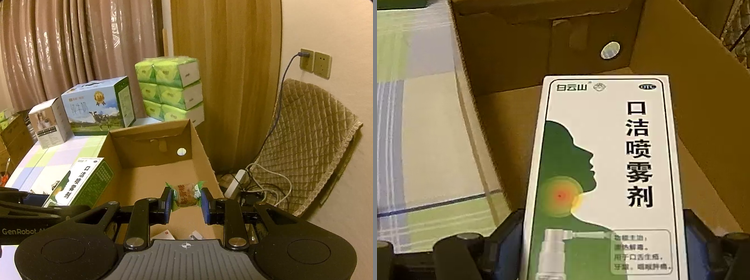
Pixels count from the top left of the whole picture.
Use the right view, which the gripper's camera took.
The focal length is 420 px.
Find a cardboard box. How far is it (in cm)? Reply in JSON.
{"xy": [728, 74], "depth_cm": 34.7}
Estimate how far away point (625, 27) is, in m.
0.460
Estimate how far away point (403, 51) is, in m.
0.475
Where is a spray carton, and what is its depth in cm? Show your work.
Pixel: (608, 203)
Opposite edges: (527, 199), (682, 207)
Span in the image = √((682 - 527)² + (207 - 199)²) = 155 px
Real span ≈ 5.3 cm
Depth = focal length · real span / span in the image = 420 · 5.3 / 155 = 14.4 cm
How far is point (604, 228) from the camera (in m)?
0.133
